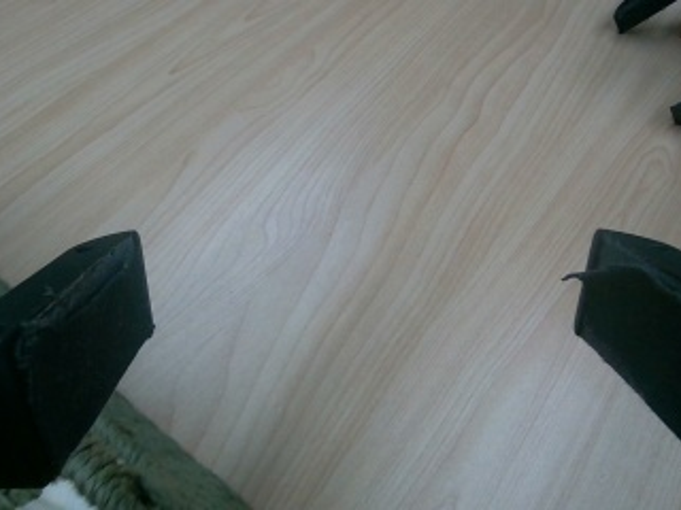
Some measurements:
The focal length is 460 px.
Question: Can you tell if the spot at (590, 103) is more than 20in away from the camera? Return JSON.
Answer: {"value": false}

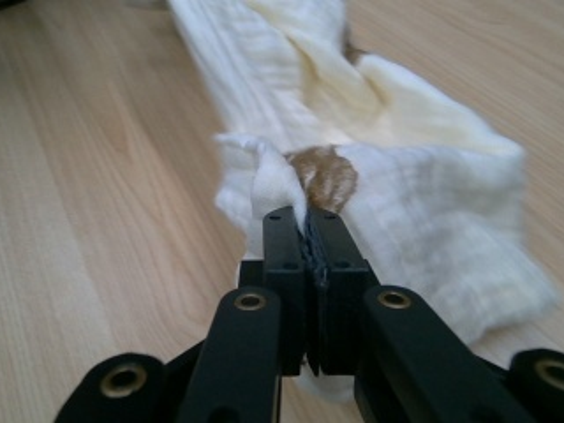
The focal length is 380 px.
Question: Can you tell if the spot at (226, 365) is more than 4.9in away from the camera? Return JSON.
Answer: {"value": false}

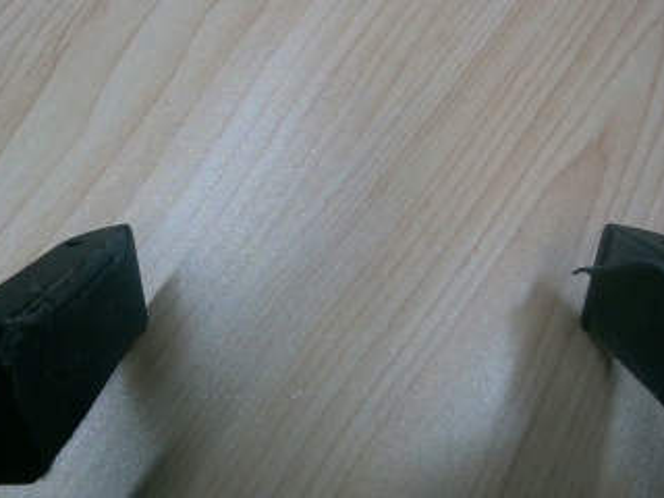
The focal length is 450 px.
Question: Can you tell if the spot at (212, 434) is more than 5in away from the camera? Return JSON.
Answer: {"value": false}

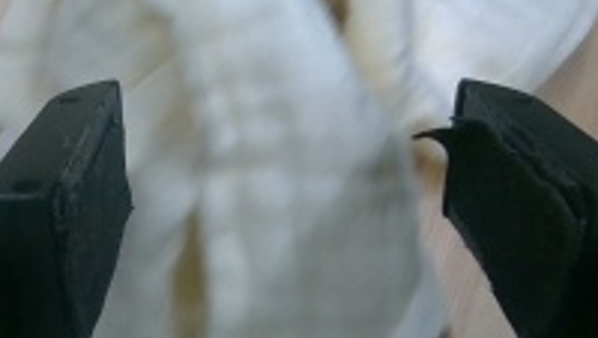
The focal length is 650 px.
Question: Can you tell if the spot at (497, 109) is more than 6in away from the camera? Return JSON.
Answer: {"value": false}

